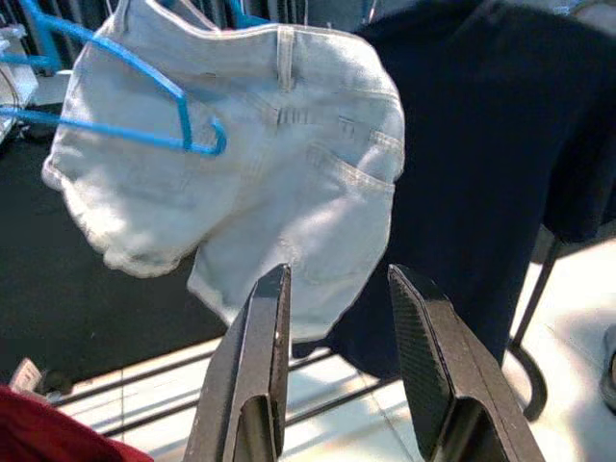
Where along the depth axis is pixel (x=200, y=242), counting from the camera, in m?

0.415 m.

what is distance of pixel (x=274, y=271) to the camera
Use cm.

10.0 cm.

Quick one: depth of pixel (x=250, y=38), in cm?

29.2 cm.

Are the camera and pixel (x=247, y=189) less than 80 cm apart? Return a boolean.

True

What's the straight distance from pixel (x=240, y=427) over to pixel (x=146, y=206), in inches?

14.3 in.

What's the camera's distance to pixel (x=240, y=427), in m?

0.064 m.

